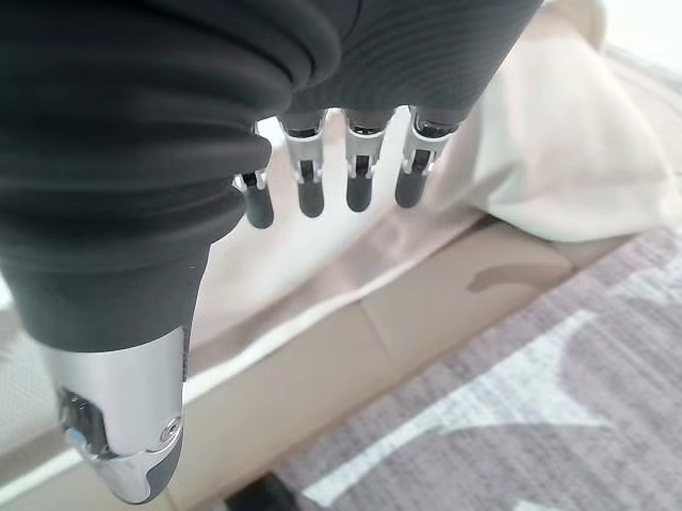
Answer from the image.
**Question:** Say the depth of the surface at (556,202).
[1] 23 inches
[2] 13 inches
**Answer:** [2] 13 inches

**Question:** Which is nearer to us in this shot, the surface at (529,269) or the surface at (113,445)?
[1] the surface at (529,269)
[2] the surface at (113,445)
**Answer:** [2] the surface at (113,445)

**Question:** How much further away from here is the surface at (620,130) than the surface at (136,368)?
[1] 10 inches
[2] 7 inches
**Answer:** [1] 10 inches

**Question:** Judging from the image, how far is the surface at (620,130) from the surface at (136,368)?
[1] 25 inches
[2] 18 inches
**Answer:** [2] 18 inches

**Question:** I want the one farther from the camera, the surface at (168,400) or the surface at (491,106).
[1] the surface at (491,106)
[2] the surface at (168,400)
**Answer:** [1] the surface at (491,106)

